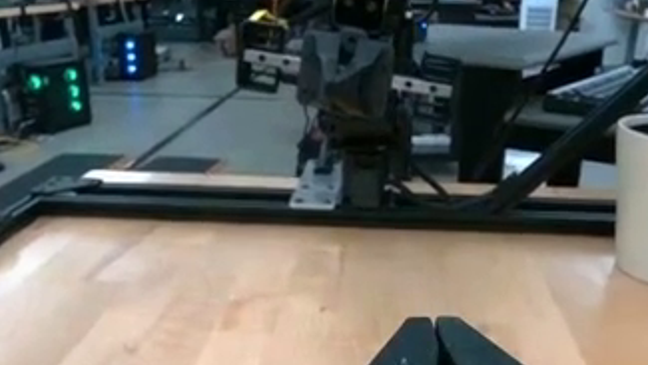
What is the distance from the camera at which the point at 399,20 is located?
554 mm

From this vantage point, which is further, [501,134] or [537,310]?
[501,134]

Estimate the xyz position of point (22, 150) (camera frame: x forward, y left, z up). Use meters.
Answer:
(3.967, 1.771, 0.179)

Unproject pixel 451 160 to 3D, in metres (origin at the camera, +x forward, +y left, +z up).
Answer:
(0.992, -0.198, 0.033)

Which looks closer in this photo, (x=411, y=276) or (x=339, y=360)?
(x=339, y=360)

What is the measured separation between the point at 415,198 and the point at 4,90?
4.238 m

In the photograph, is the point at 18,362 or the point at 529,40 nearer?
the point at 18,362

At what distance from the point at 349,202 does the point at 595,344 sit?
327 millimetres

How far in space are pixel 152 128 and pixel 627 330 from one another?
13.693ft

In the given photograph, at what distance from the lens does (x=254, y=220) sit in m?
0.720

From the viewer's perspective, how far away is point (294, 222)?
28.14 inches

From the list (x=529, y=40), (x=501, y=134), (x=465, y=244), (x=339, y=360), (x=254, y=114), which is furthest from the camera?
(x=254, y=114)

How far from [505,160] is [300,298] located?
546mm

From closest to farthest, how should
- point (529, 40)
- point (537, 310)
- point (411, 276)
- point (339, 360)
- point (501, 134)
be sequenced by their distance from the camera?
point (339, 360) < point (537, 310) < point (411, 276) < point (501, 134) < point (529, 40)

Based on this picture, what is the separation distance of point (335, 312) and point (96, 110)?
4.761m

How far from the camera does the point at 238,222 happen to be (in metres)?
0.723

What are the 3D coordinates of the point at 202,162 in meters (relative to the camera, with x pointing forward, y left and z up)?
(3.712, 0.675, 0.105)

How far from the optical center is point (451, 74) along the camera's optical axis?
0.532m

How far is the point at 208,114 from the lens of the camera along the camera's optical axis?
479.8 centimetres

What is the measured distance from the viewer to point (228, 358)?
461 millimetres

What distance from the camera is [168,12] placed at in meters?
5.550

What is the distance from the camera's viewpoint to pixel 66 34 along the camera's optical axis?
4.786 meters

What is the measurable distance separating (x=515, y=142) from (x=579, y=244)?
1.189 ft
